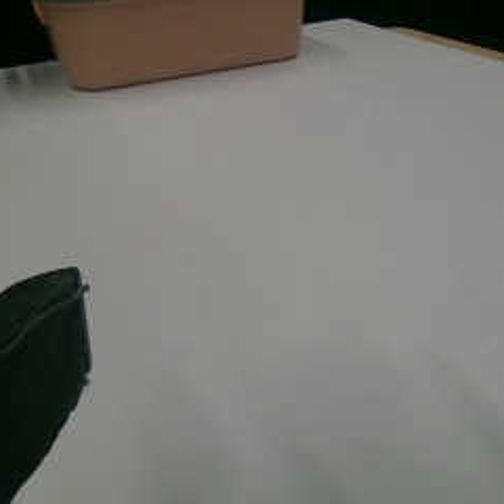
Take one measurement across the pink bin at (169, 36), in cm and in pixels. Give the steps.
Actual size ≈ 23.5 cm
Edge pixels: (53, 45), (299, 45)
Size in pixels = 299 - 53 = 246 px
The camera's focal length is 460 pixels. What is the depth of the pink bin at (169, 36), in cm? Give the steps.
Depth = focal length × actual size / size in pixels = 460 × 23.5 / 246 = 43.9 cm
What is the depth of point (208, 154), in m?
0.310
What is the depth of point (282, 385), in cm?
16.3
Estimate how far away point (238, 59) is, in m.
0.456
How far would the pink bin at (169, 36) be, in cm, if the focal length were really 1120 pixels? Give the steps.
Depth = focal length × actual size / size in pixels = 1120 × 23.5 / 246 = 107.0 cm
